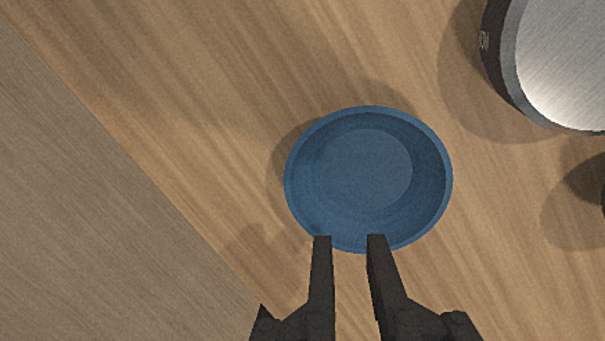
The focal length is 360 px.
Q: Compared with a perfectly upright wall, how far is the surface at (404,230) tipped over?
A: 38 deg.
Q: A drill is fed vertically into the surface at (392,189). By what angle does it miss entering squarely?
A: 0 deg.
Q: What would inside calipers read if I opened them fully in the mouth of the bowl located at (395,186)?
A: 0.08 m.
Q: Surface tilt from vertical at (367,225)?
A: 41 deg.
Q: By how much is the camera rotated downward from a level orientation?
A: 63 deg.
